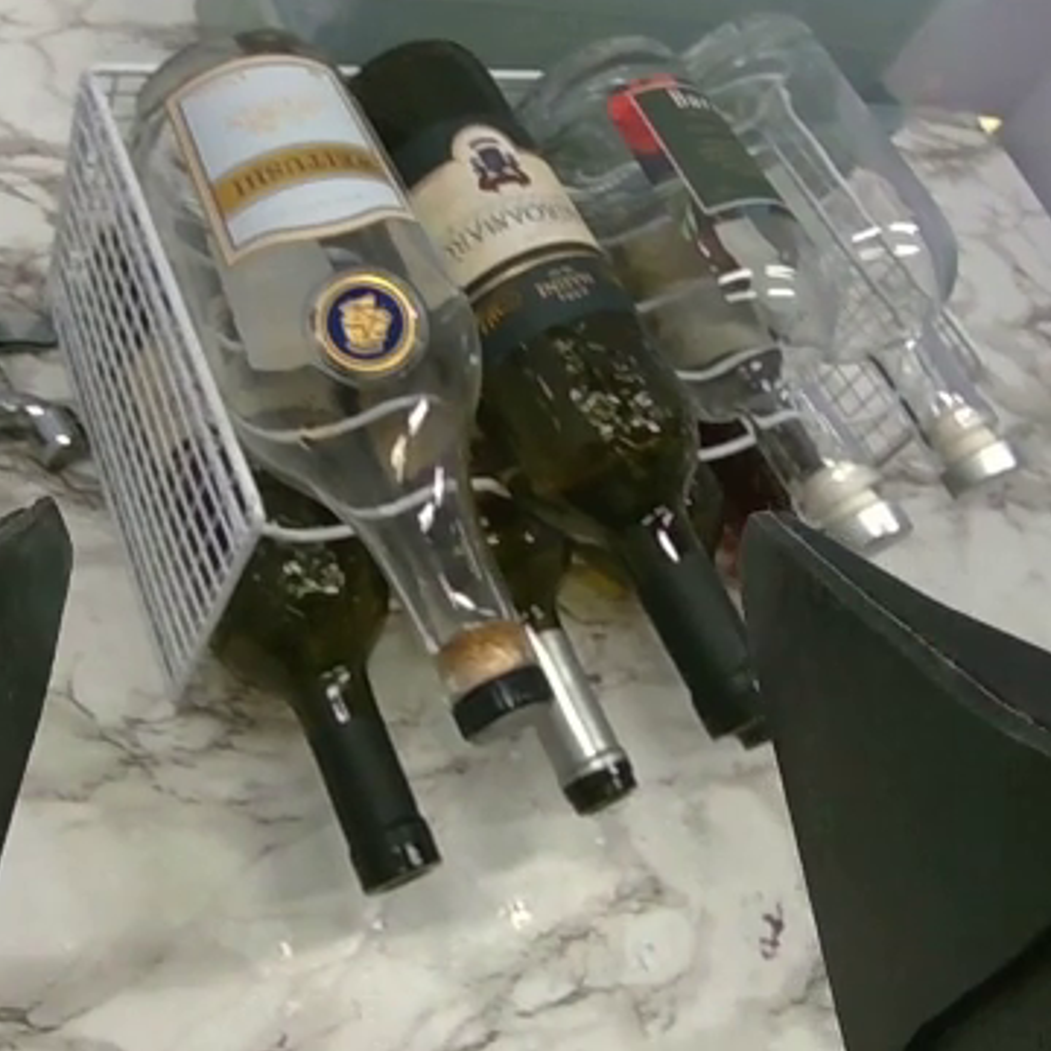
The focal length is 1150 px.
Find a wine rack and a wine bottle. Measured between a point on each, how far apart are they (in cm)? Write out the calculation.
Wine rack: at (173, 471), depth ≈ 39.9 cm
Wine bottle: at (731, 281), depth ≈ 44.3 cm
Offset across the image ≈ 21.7 cm
Depth offset = 44.3 − 39.9 = 4.4 cm
Distance = √(offset across the image² + depth offset²) = √(21.7² + 4.4²) = 22.1 cm
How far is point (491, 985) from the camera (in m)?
0.430
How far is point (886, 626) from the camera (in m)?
0.102
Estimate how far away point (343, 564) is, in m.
0.429
